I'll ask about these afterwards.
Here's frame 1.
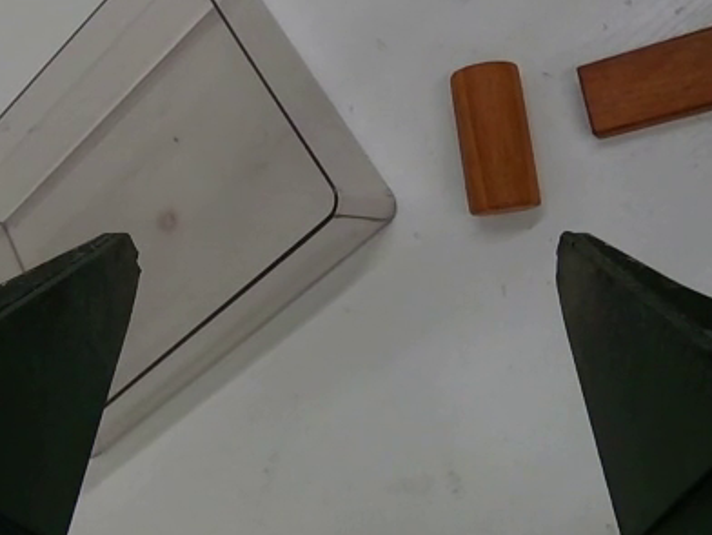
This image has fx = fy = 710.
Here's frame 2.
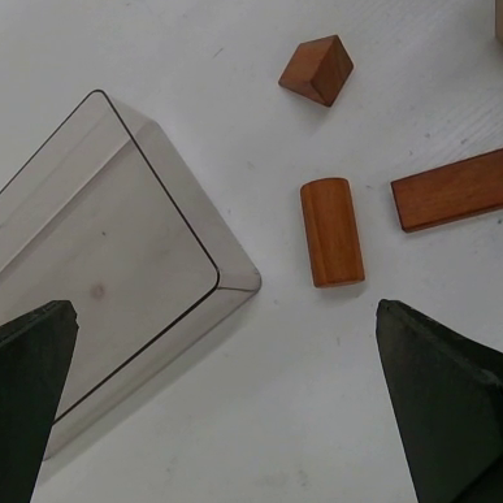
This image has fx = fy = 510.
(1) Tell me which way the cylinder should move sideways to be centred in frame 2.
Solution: left
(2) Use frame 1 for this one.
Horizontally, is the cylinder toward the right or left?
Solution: right
